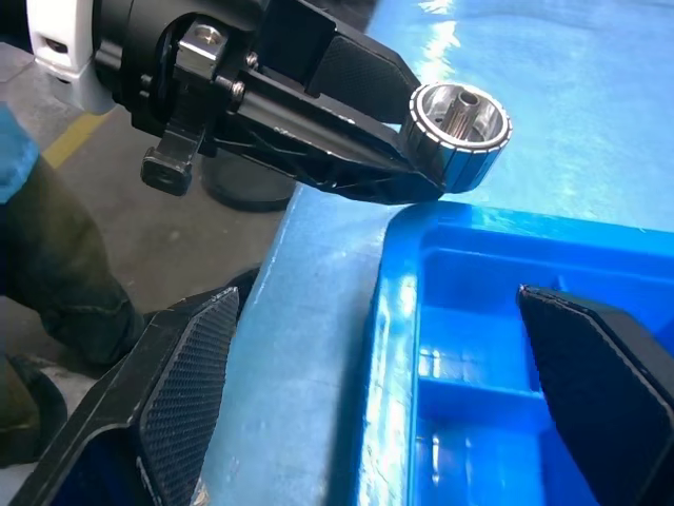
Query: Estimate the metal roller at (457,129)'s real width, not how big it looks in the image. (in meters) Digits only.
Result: 0.031
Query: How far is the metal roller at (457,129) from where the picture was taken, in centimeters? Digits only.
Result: 12.7
